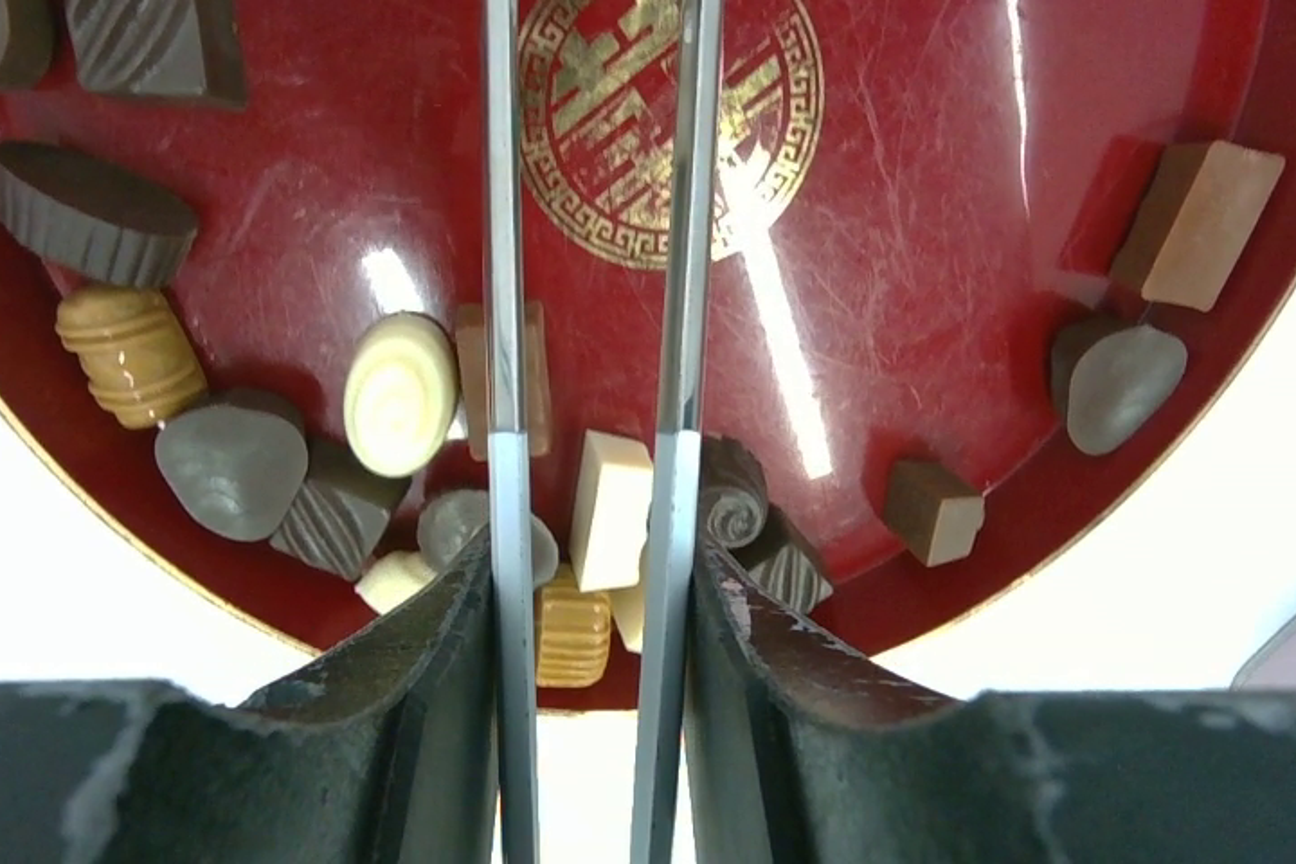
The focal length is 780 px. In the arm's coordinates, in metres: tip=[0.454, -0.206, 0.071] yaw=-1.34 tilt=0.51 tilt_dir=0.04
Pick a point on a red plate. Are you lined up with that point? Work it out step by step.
Red plate: at (949, 126)
Spot straight below the gripper: (574, 437)
Gap right in the image ≈ 0.088 m
Gap up in the image ≈ 0.073 m
Image right, in the arm's axes = (cos(yaw), sin(yaw)) = (cos(-1.34), sin(-1.34)) = (0.229, -0.973)
Image up, in the arm's axes = (-sin(yaw), cos(yaw)) = (0.973, 0.229)
Move = gap right * image right + gap up * image up = 0.088 * (0.229, -0.973) + 0.073 * (0.973, 0.229) = (0.091, -0.069) m
Target = tip + move = (0.454, -0.206) + (0.091, -0.069) = (0.545, -0.275) m
Length of the move = sqrt(0.091^2 + (-0.069)^2) = 0.114 m
Lined up (within 0.02 m)? 0.114 >= 0.02, so no
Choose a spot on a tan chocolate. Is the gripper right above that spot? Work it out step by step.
Tan chocolate: at (117, 323)
Spot straight below the gripper: (574, 437)
Gap right in the image ≈ -0.095 m
Gap up in the image ≈ 0.036 m
Image right, in the arm's axes = (cos(yaw), sin(yaw)) = (cos(-1.34), sin(-1.34)) = (0.229, -0.973)
Image up, in the arm's axes = (-sin(yaw), cos(yaw)) = (0.973, 0.229)
Move = gap right * image right + gap up * image up = -0.095 * (0.229, -0.973) + 0.036 * (0.973, 0.229) = (0.013, 0.101) m
Target = tip + move = (0.454, -0.206) + (0.013, 0.101) = (0.467, -0.105) m
Length of the move = sqrt(0.013^2 + 0.101^2) = 0.102 m
Lined up (within 0.02 m)? 0.102 >= 0.02, so no
